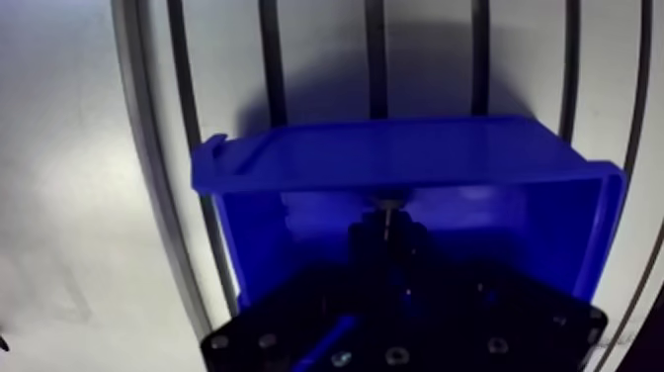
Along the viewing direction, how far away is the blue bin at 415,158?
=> 5.1 in
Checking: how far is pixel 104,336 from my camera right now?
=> 11.4 in
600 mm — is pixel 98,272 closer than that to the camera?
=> yes
